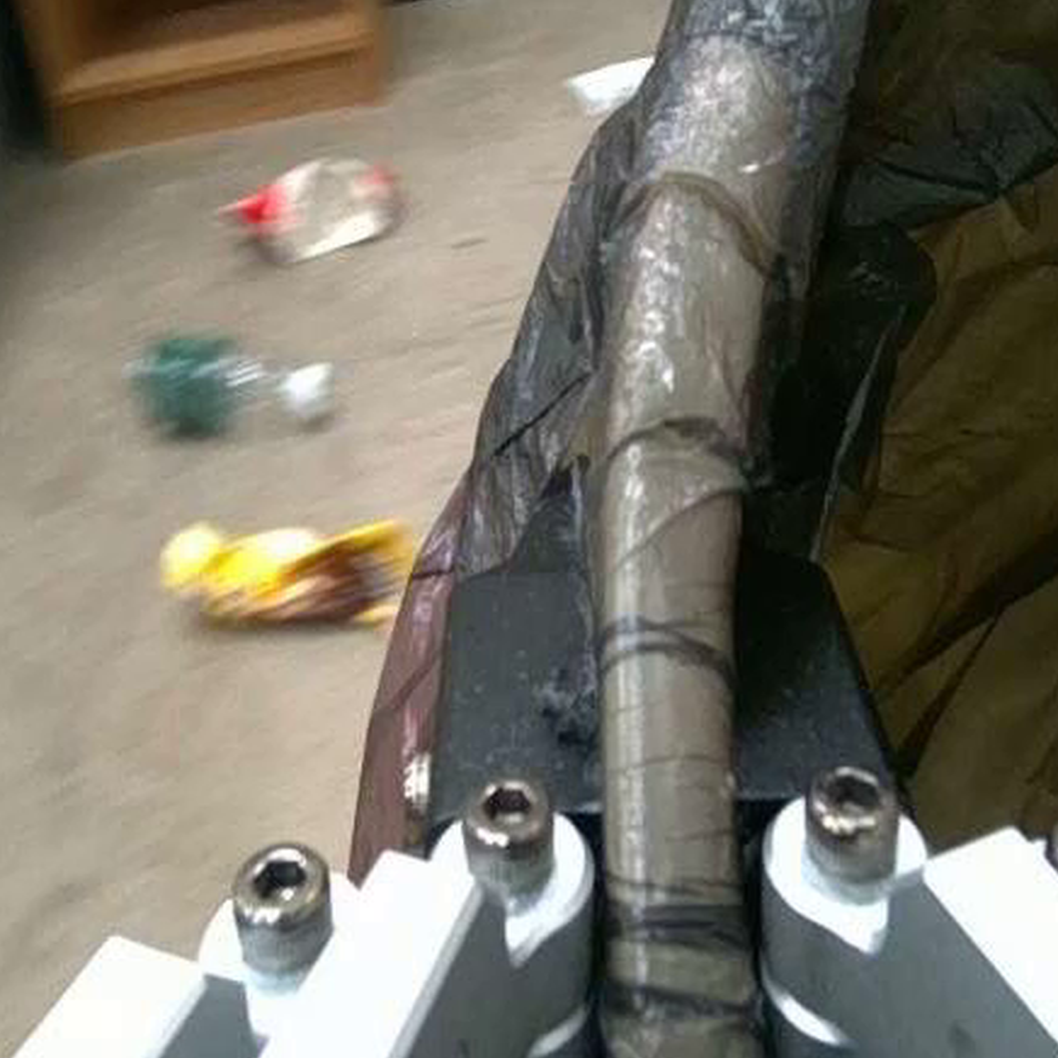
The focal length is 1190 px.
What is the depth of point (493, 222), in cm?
114.5
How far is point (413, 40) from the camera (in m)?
1.474
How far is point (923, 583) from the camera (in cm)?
20.1
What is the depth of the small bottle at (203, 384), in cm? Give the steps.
True span ≈ 16.0 cm
Edges: (132, 384), (331, 384)
Span in pixels = 331 - 132 = 199 px
Depth = focal length * true span / span in pixels = 1190 * 16.0 / 199 = 95.7 cm
